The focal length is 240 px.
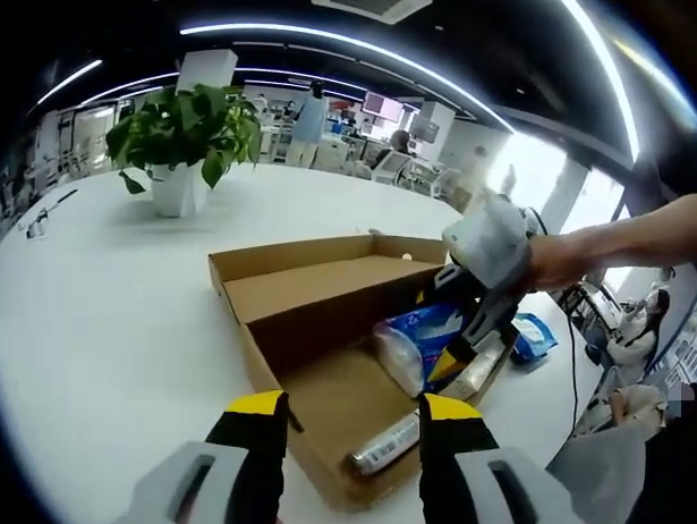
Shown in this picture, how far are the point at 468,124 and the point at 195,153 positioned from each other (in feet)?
19.559

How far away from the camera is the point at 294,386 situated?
213mm

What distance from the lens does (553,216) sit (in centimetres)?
305.0

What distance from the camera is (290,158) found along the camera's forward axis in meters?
2.480

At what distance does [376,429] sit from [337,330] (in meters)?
0.113

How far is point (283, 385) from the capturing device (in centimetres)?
21.0

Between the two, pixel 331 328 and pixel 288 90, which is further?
pixel 288 90

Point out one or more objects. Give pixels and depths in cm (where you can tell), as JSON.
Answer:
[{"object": "white pot", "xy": [179, 192], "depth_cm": 38.6}, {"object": "round white table", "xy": [107, 296]}]

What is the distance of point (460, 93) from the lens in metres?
3.212

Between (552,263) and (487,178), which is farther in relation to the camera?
(487,178)

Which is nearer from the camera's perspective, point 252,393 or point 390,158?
point 252,393

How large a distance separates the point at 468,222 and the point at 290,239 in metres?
0.334

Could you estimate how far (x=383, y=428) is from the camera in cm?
19.4

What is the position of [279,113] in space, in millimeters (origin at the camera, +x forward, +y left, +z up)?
(4313, 1491, 3235)

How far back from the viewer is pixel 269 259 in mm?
320

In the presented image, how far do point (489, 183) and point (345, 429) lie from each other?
5.271 m

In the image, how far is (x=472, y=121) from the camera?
4341 mm

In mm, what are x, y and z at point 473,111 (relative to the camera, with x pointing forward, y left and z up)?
(3865, -2609, 3296)
